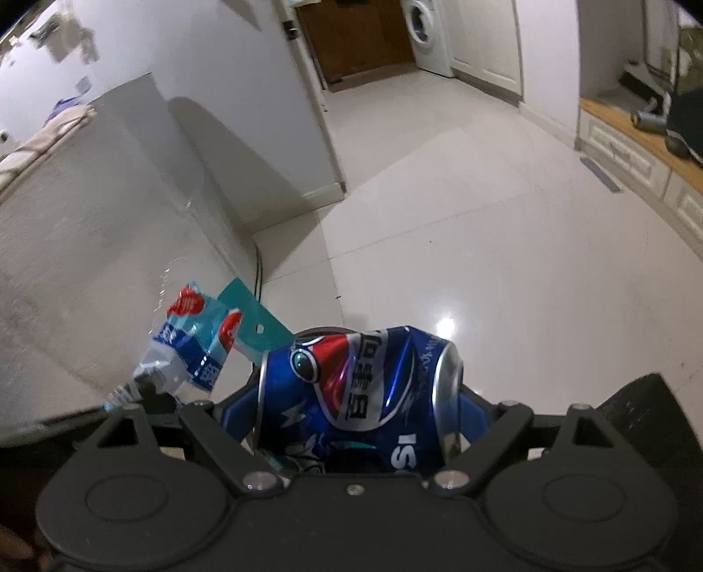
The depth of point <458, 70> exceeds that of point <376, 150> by 0.43 meters.
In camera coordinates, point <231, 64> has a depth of 0.75 meters.
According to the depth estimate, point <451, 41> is 1.65 meters from the camera.
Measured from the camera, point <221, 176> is 1.03 meters away.
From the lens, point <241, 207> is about 1.15 meters away.
